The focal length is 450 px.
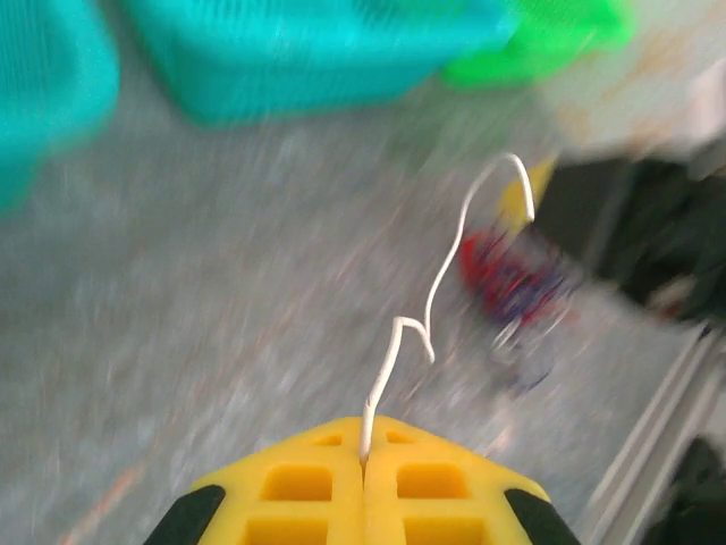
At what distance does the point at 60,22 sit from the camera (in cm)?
15.7

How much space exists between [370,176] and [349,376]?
0.155 m

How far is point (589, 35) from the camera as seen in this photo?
403 mm

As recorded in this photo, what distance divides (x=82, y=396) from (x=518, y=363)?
0.936ft

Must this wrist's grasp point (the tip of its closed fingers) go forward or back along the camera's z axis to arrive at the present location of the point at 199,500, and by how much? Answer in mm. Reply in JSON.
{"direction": "back", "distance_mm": 32}

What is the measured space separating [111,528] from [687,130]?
642mm

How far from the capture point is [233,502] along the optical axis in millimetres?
61

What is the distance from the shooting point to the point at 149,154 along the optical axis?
0.265 meters

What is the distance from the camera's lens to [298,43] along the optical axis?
0.208 metres

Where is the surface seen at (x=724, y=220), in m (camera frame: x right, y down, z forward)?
(0.138, -0.020, 0.166)

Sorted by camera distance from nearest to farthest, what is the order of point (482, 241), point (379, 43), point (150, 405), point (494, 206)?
1. point (150, 405)
2. point (379, 43)
3. point (482, 241)
4. point (494, 206)

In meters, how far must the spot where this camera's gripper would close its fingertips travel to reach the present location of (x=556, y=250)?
0.143

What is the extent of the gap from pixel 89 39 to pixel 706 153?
23.5cm

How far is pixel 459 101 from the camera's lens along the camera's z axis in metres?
0.439

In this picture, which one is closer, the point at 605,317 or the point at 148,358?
the point at 148,358

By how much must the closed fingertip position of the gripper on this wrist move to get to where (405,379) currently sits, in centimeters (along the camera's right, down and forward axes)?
(3.0, 3.4, 19.5)

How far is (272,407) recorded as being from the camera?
243mm

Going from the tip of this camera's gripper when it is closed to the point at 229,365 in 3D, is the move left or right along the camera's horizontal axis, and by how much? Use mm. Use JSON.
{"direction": "left", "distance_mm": 70}

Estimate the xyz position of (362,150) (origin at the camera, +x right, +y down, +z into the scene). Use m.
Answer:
(0.004, -0.096, 0.349)

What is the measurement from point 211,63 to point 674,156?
21.3cm

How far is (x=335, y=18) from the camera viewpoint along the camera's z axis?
39.3 cm

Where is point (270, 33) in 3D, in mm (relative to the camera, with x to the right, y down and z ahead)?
(-39, -108, 200)

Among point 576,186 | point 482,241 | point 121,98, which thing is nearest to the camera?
point 576,186

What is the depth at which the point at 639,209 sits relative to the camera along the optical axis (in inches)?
7.22

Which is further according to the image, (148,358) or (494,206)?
(494,206)

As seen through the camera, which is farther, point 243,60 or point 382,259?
point 382,259

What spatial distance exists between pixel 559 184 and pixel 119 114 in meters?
0.250
